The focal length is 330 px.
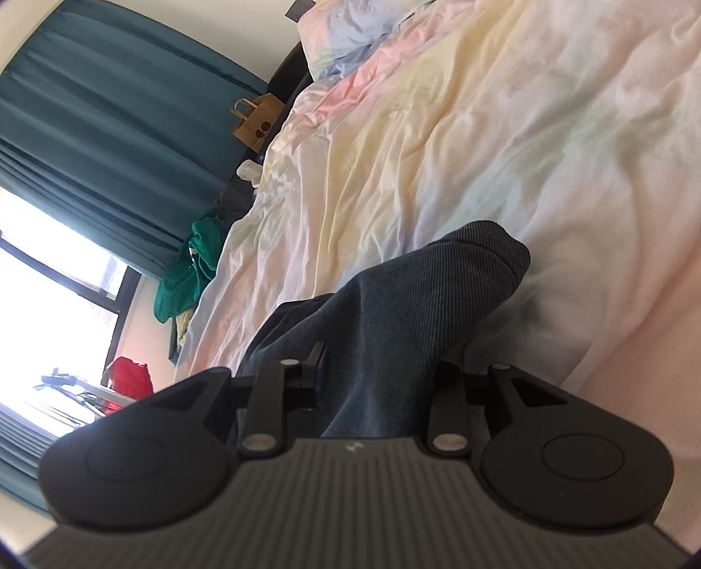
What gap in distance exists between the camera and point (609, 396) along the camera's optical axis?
95 millimetres

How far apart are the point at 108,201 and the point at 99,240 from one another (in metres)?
0.209

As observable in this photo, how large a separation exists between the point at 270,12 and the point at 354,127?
4.399ft

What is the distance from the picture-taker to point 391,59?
468 mm

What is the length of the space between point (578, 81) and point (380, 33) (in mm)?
573

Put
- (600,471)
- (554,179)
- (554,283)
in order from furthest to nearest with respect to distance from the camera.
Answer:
1. (554,179)
2. (554,283)
3. (600,471)

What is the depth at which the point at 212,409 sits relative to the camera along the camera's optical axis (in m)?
0.067

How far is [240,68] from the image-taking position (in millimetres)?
1647

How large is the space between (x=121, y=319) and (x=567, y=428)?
201.9cm

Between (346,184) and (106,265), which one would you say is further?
(106,265)

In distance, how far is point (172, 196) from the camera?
59.02 inches

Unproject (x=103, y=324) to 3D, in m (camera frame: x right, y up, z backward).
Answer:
(-1.496, -0.314, -1.482)

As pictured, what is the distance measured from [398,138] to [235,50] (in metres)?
1.833

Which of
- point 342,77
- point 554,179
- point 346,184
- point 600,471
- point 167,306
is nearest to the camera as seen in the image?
point 600,471

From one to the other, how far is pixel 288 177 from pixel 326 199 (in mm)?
219

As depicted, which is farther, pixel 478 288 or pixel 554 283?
pixel 554 283

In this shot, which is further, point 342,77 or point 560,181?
point 342,77

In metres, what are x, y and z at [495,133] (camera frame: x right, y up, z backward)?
(0.107, 0.108, -0.222)

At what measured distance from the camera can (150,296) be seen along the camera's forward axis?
154.8 cm

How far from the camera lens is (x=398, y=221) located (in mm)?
281

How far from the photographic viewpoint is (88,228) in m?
1.230

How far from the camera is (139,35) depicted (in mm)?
1257

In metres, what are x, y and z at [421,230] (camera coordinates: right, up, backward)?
(0.051, 0.034, -0.258)
